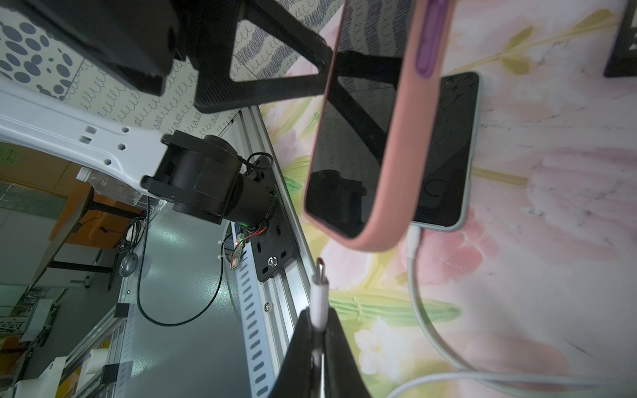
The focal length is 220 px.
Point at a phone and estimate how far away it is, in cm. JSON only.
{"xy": [443, 201], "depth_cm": 19.6}
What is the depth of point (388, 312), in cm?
20.0
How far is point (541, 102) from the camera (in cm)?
18.5
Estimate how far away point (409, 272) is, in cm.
19.9
